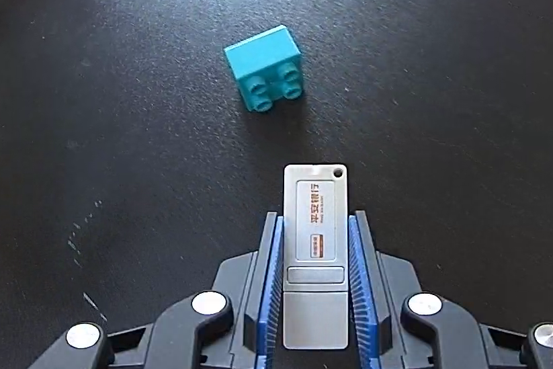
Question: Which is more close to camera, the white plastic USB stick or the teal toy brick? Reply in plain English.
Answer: Of the white plastic USB stick and the teal toy brick, the lower depth value goes to the white plastic USB stick.

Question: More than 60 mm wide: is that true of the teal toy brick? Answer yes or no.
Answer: No

